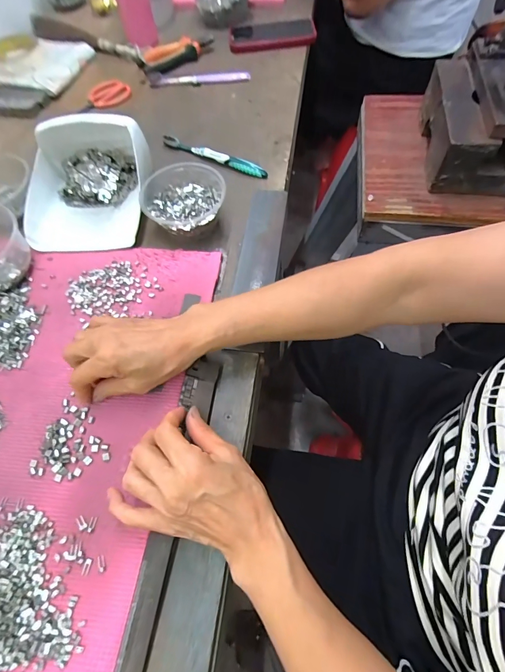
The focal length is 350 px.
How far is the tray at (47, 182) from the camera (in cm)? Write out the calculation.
Edges: (87, 113), (87, 251)
Physical span parallel to the image plane ~ 18.4 cm
Span in pixels = 251 - 113 = 138 px
Depth = focal length * physical span / span in pixels = 350 * 18.4 / 138 = 46.7 cm
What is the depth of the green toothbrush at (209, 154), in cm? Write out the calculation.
Edges: (163, 139), (267, 174)
Physical span parallel to the image plane ~ 16.8 cm
Span in pixels = sqrt((267 - 163)**2 + (174 - 139)**2) = 110 px
Depth = focal length * physical span / span in pixels = 350 * 16.8 / 110 = 53.5 cm
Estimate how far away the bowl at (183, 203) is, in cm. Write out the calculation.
Edges: (139, 198), (224, 198)
Physical span parallel to the image plane ~ 11.2 cm
Span in pixels = 224 - 139 = 85 px
Depth = focal length * physical span / span in pixels = 350 * 11.2 / 85 = 46.1 cm
